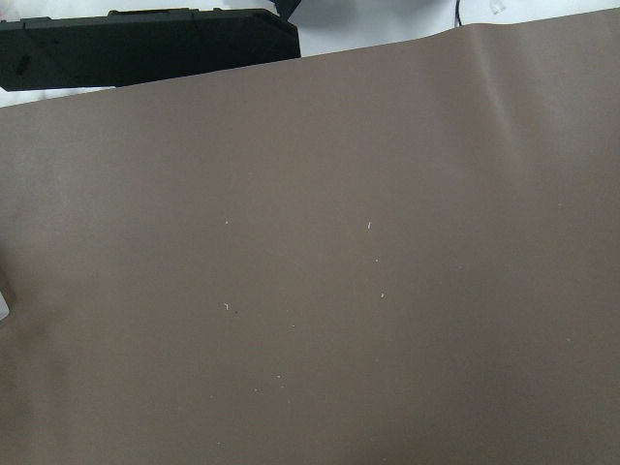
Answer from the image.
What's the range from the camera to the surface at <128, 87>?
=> roughly 50.7 cm
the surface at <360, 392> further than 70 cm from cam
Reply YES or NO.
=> NO
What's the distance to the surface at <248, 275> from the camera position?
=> roughly 45.3 cm
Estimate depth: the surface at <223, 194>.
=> roughly 47.4 cm
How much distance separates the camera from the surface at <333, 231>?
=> roughly 45.8 cm
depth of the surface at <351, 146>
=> roughly 47.7 cm
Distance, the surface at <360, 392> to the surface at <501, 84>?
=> roughly 35.1 cm
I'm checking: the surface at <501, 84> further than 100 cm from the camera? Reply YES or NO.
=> NO
